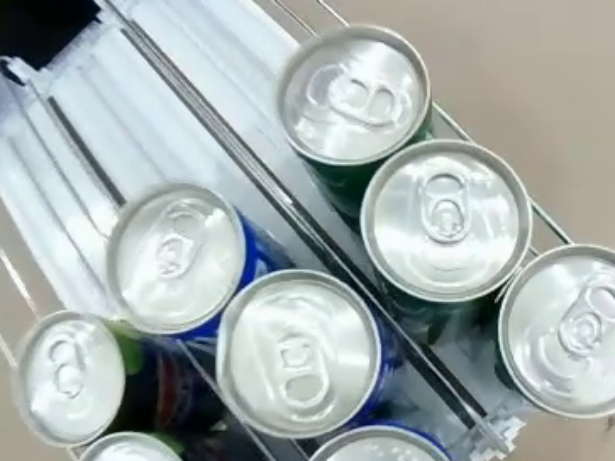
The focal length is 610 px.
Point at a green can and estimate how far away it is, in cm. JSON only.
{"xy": [446, 211], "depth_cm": 18.3}
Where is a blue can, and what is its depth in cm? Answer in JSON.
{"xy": [183, 253], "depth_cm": 19.4}
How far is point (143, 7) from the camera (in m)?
0.367
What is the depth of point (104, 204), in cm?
35.2
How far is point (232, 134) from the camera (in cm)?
34.5
